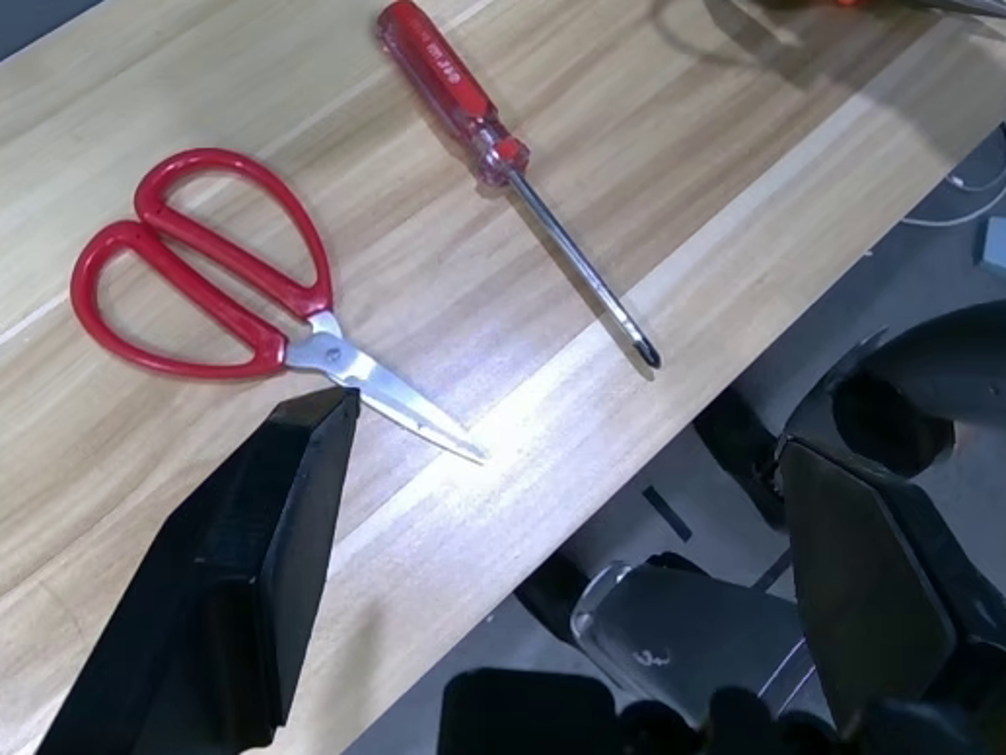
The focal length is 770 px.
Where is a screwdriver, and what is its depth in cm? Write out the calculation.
Position in the image: (409, 35)
Edge pixels: (386, 8), (657, 367)
Size in the image = sqrt((657 - 386)^2 + (367 - 8)^2) = 450 px
Physical size: about 18.2 cm
Depth = focal length * physical size / size in the image = 770 * 18.2 / 450 = 31.1 cm
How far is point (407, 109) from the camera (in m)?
0.322
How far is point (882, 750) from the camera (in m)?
0.064
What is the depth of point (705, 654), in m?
0.424
